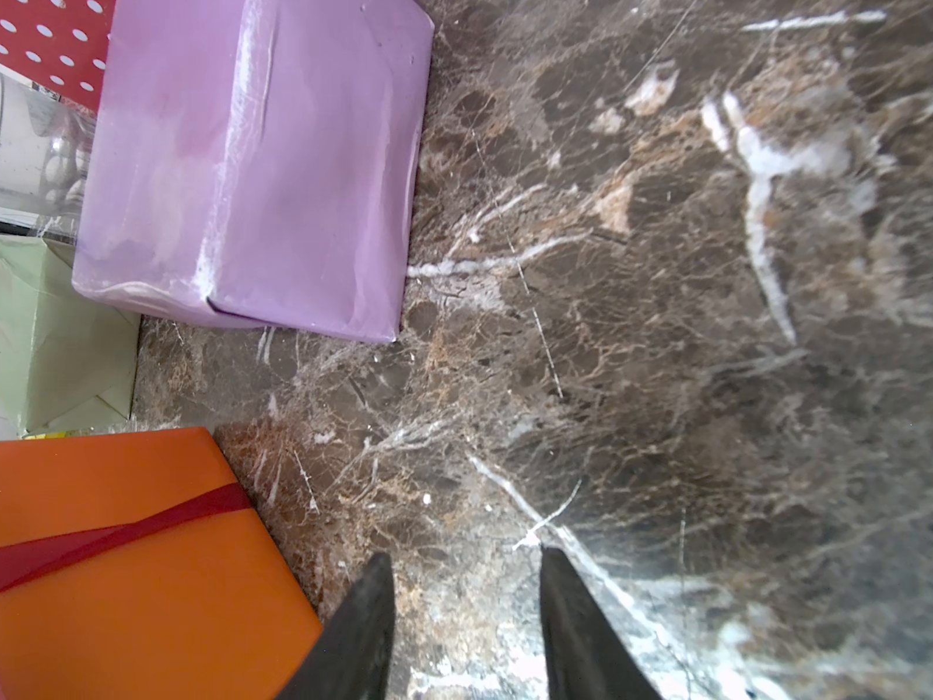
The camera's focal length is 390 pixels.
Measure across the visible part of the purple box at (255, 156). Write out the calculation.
True span ≈ 14.5 cm
Endpoints: (94, 138), (415, 175)
Span in pixels = √((415 − 94)² + (175 − 138)²) = 323 px
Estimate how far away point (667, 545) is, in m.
0.12
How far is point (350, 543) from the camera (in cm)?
18.3
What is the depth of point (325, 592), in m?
0.19
